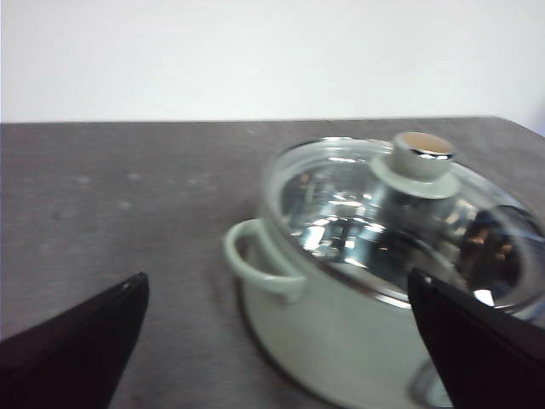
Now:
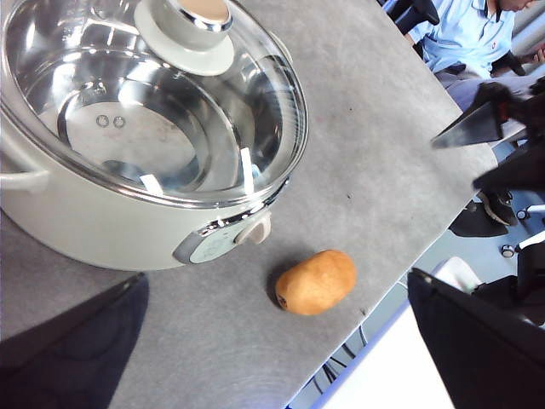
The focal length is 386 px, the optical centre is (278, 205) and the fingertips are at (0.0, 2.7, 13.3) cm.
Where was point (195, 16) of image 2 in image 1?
[422, 151]
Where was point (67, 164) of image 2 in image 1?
[323, 268]
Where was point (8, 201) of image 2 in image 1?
[262, 320]
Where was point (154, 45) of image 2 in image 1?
[388, 181]
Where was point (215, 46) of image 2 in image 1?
[439, 176]
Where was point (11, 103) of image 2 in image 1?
[282, 225]
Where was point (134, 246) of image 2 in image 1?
[369, 369]
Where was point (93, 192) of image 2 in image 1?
[340, 297]
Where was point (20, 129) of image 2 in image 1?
[287, 240]
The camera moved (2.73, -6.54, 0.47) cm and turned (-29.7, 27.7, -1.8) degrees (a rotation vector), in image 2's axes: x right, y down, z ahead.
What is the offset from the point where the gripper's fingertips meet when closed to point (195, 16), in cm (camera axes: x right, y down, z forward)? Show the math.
In image 1: (422, 151)
Lens distortion: small
Without the rotation = (422, 151) rotated by (29.7, -27.7, 1.8) degrees = (240, -81)
Disparity in y = -81 - 16 = -97 px
Pixels from centre = -81 - 205 = -286 px
Depth = (focal length * move down - pixels from centre * move ahead) / disparity = (386 * (-6.54) - (-286) * 0.47) / (-97) = (-2524.44 - (-134.42)) / (-97) = -2390.02 / (-97) = 24.6 cm
Right of the camera = (x - centre x) * depth / focal length = (195 - 278) * 24.6 / 386 = -5.3 cm
Down from the camera = (y - centre y) * depth / focal length = (16 - 205) * 24.6 / 386 = -12.0 cm
Offset = (right, down, depth) - fingertips = (-5.3, -12.0, 24.6) - (0.0, 2.7, 13.3) = (-5.3, -14.7, 11.3) cm
Is that point where the fingertips would close? no
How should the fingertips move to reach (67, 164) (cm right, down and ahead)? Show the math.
In image 1: (323, 268)
Lens distortion: small
Without the rotation = (323, 268) rotated by (29.7, -27.7, 1.8) degrees = (123, 52)
Disparity in y = 52 - 164 = -112 px
Pixels from centre = 52 - 205 = -153 px
Depth = (focal length * move down - pixels from centre * move ahead) / disparity = (386 * (-6.54) - (-153) * 0.47) / (-112) = (-2524.44 - (-71.91)) / (-112) = -2452.53 / (-112) = 21.9 cm
Right of the camera = (x - centre x) * depth / focal length = (67 - 278) * 21.9 / 386 = -12.0 cm
Down from the camera = (y - centre y) * depth / focal length = (164 - 205) * 21.9 / 386 = -2.3 cm
Offset = (right, down, depth) - fingertips = (-12.0, -2.3, 21.9) - (0.0, 2.7, 13.3) = (-12.0, -5.0, 8.6) cm
Is that point where the fingertips would close? no
